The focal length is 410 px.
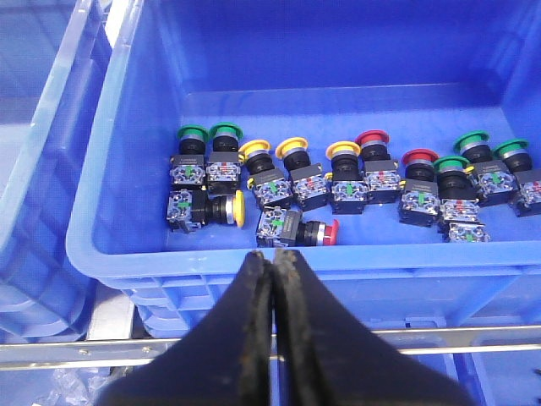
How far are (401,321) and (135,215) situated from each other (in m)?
0.24

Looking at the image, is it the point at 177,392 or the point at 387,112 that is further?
the point at 387,112

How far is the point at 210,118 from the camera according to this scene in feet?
1.70

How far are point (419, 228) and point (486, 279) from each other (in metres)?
0.15

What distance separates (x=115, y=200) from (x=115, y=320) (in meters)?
0.13

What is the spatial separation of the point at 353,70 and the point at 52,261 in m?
0.39

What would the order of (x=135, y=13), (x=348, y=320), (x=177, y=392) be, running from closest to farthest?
(x=177, y=392) → (x=348, y=320) → (x=135, y=13)

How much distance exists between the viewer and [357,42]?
1.592ft

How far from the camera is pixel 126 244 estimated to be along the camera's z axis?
312mm

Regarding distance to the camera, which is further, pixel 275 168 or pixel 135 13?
pixel 275 168

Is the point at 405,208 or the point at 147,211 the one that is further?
the point at 405,208

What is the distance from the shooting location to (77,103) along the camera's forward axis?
13.51 inches

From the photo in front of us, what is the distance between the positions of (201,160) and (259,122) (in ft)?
0.35

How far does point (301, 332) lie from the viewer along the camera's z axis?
0.258 ft

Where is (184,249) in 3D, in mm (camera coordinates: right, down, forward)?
(-87, 65, 418)

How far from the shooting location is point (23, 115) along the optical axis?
0.52m

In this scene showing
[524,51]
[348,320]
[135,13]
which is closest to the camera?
[348,320]

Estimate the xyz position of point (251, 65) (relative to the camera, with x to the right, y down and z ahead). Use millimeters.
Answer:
(-24, -145, 508)

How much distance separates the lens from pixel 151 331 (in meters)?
0.36

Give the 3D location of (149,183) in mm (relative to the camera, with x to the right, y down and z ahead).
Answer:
(-110, 0, 375)

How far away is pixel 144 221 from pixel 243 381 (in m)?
0.31

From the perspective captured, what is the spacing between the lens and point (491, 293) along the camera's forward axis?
0.30 metres

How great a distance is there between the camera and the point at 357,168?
44.8 cm
